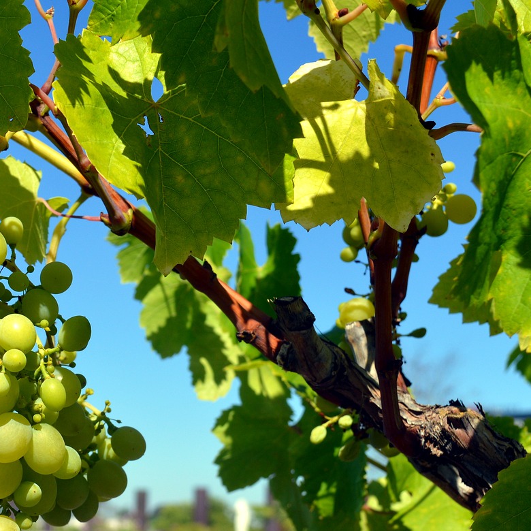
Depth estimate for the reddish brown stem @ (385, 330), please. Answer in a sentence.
I'd estimate 43.8 cm.
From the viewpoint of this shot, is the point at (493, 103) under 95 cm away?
yes
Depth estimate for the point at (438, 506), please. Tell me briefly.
61.9 cm from the camera.
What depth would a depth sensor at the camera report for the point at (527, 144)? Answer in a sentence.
The point at (527, 144) sits about 43.7 cm away.
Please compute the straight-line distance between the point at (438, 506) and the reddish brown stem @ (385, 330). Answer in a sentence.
The distance is about 20.3 cm.
